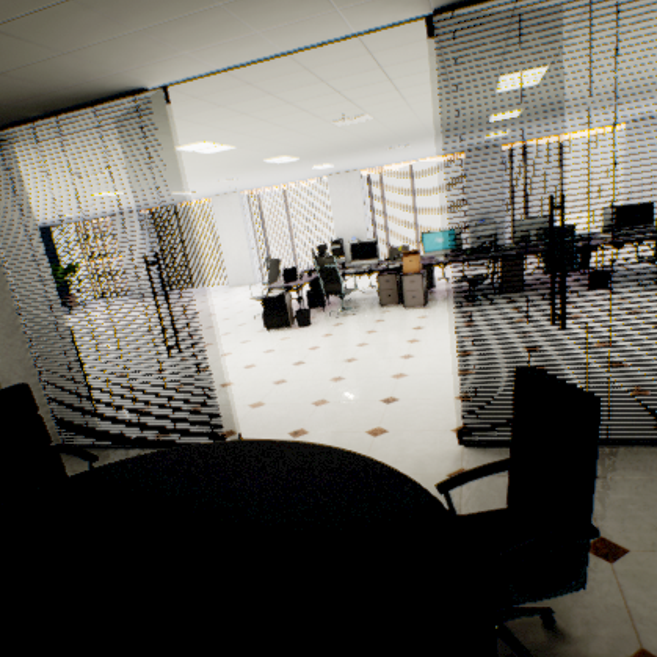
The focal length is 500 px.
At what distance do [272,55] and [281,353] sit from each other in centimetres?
461

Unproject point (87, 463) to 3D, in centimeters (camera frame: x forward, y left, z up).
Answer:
(466, 231, -130)

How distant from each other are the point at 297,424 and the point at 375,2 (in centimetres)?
340

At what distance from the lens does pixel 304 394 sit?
568 cm

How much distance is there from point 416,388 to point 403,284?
4249 millimetres

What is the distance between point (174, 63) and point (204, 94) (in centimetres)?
91

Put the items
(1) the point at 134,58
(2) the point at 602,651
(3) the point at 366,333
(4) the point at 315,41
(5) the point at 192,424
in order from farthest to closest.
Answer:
(3) the point at 366,333 > (5) the point at 192,424 > (4) the point at 315,41 > (1) the point at 134,58 > (2) the point at 602,651

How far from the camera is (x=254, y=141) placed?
23.6ft

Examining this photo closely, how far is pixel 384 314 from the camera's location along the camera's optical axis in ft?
30.6

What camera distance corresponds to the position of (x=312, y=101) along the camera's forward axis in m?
5.26

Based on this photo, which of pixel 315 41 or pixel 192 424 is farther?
pixel 192 424

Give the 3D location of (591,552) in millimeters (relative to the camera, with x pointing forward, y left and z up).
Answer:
(2602, -1402, -1203)

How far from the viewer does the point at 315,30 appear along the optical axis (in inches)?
130

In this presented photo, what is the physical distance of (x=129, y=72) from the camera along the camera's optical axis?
350 centimetres

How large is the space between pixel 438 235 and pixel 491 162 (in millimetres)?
5694

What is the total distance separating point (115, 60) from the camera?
323 cm

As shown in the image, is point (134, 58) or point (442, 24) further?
point (442, 24)

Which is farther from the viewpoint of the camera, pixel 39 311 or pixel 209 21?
pixel 39 311

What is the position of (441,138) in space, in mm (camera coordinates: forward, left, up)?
(10575, -2277, 3781)

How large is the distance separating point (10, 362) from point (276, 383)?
9.36 feet

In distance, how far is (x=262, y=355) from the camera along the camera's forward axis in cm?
771

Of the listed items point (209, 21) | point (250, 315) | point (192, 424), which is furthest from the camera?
point (250, 315)

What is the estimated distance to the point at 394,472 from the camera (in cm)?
225
